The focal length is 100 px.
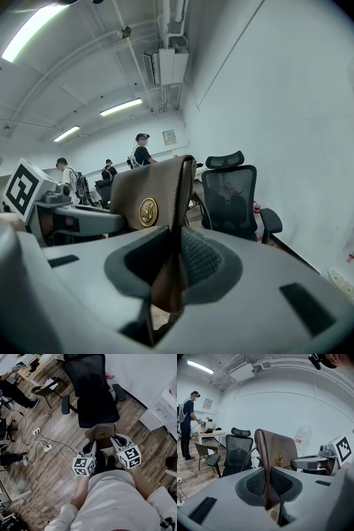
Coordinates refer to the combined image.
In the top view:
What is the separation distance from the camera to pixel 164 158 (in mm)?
3795

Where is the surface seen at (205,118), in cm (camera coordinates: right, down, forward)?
(57.7, -119.4, 193.3)

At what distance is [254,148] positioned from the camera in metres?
0.97

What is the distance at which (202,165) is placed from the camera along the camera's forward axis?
2292 millimetres

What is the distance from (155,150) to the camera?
3.72m

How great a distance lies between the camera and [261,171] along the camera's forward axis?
0.95m

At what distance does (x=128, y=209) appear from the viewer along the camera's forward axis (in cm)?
14.4

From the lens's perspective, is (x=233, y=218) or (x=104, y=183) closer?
(x=233, y=218)

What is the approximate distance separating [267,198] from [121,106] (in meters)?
3.34

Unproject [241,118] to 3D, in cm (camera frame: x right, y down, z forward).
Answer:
(75.3, -68.3, 100.4)

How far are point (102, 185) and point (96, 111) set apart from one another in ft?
7.80

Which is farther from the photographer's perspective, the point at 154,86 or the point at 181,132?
the point at 181,132

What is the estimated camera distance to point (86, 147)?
3.46 meters

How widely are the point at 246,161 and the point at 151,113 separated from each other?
143.28 inches

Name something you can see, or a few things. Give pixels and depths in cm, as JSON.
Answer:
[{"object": "bag", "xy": [151, 190], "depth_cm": 13.4}, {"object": "chair", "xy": [231, 197], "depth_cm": 84.0}]

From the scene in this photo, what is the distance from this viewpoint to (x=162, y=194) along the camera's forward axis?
4.89 inches

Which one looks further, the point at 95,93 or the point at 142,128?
the point at 142,128

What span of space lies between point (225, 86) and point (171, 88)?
81.51 inches
